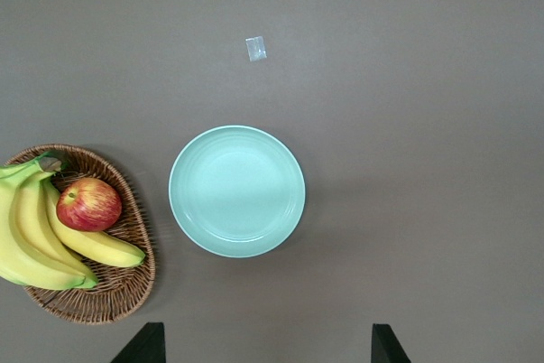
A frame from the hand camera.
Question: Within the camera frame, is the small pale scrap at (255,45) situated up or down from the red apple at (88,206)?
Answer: up

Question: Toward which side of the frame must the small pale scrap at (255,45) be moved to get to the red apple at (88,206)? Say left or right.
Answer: left

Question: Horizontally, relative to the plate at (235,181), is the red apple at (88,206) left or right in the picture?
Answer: left

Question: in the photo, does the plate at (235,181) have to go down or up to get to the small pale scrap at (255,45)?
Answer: up

